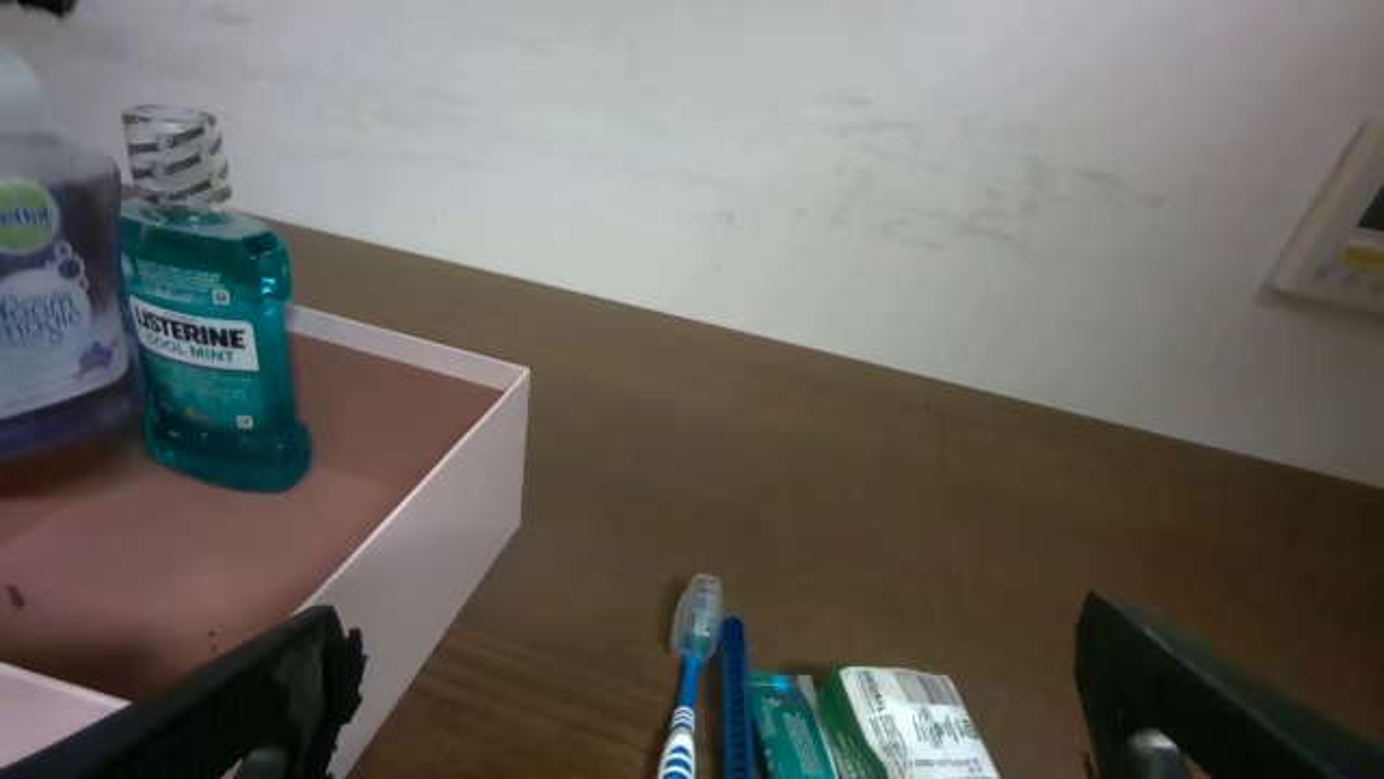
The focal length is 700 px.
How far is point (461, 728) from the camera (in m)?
0.26
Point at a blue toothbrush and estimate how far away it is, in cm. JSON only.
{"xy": [699, 604], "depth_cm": 31.1}
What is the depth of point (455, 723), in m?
0.26
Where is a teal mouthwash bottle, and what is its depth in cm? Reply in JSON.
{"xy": [204, 256], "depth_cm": 28.4}
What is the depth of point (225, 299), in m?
0.29
